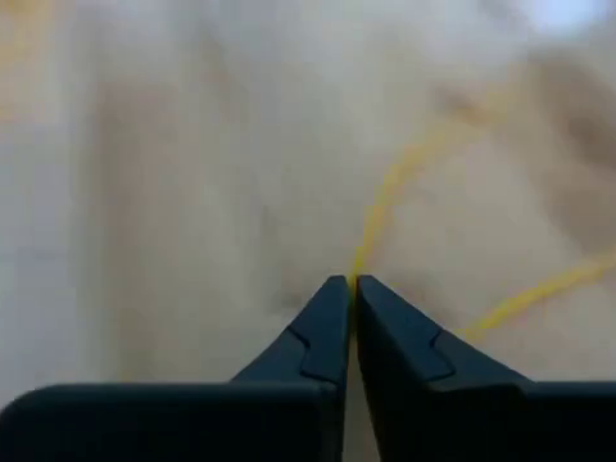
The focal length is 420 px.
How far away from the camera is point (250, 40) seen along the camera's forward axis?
0.17 meters

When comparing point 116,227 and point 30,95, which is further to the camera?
point 30,95

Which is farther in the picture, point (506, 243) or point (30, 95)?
point (30, 95)

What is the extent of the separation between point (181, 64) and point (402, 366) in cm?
14.4

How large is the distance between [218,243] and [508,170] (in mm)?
102

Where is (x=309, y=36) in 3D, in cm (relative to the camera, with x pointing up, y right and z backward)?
(8.0, 0.1, -17.2)

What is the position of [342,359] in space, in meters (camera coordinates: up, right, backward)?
(-0.020, 0.005, -0.067)

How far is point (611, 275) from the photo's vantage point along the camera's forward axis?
0.420 feet

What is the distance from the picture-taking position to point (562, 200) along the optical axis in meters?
0.14

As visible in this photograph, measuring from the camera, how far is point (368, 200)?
5.53 inches

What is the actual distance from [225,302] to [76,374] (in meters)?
0.04

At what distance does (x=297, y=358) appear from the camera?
0.07m

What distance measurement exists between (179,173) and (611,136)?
0.16m

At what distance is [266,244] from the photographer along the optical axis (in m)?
0.13

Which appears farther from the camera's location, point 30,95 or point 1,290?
point 30,95

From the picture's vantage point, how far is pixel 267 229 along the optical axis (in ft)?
0.45

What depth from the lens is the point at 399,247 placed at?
0.439ft
